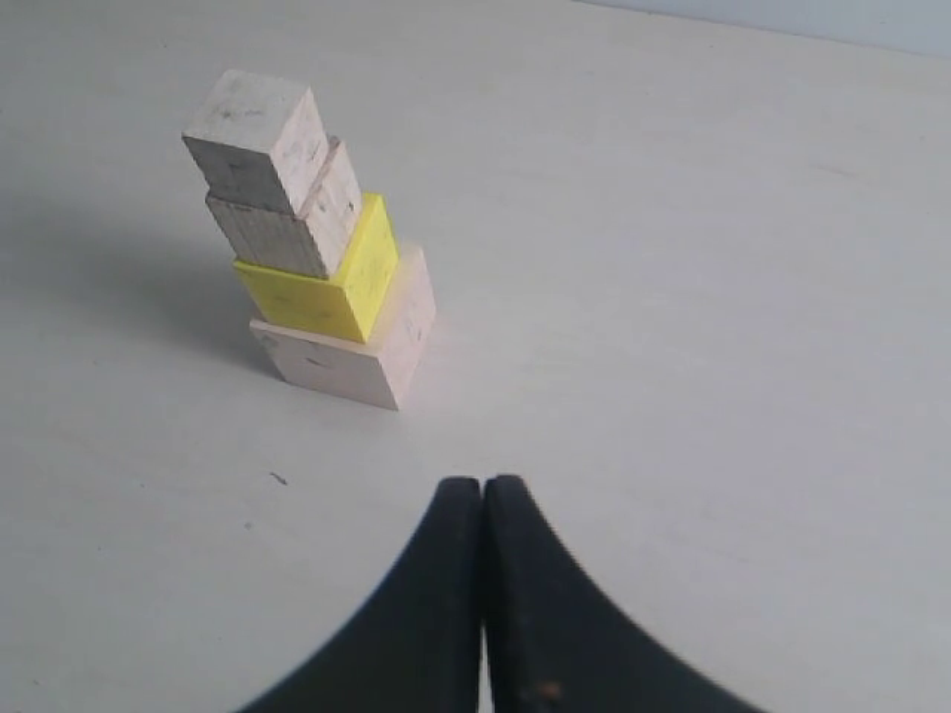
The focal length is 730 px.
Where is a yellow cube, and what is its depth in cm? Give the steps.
Position in the image: (338, 305)
Edge pixels: (266, 319), (398, 250)
Size in the image = √((398 − 266)² + (319 − 250)²) = 149 px
True size ≈ 8.3 cm
Distance from the camera = focal length × true size ÷ size in the image = 730 × 8.3 ÷ 149 = 40.7 cm
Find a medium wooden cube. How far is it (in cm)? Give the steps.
Position in the image: (308, 244)
Edge pixels: (235, 249), (360, 193)
Size in the image = √((360 − 235)² + (249 − 193)²) = 137 px
True size ≈ 6.6 cm
Distance from the camera = focal length × true size ÷ size in the image = 730 × 6.6 ÷ 137 = 35.2 cm
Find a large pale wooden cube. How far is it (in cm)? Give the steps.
Position in the image: (256, 140)
Edge pixels: (190, 123), (324, 157)
Size in the image = √((324 − 190)² + (157 − 123)²) = 138 px
True size ≈ 5.6 cm
Distance from the camera = focal length × true size ÷ size in the image = 730 × 5.6 ÷ 138 = 29.6 cm
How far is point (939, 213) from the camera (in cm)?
51.5
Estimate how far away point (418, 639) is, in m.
0.073
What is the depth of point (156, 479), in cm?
46.6
